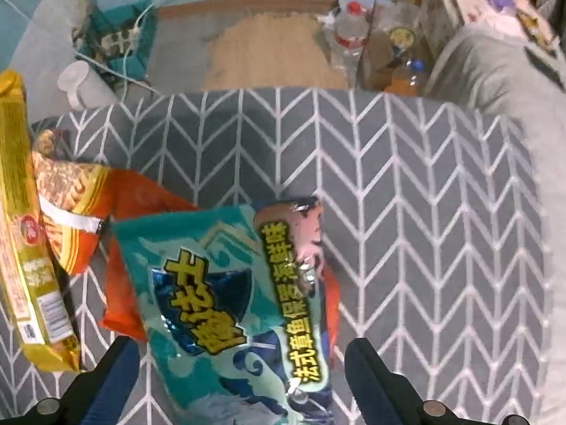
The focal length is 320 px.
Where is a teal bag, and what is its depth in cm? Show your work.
Position in the image: (228, 285)
Edges: (149, 347), (324, 316)
Span in the image = √((324 − 149)² + (347 − 316)²) = 178 px
Real span ≈ 8.7 cm
Depth = focal length × real span / span in the image = 320 × 8.7 / 178 = 15.6 cm
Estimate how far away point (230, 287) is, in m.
0.148
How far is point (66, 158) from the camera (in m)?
0.231
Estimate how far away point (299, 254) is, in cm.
14.6
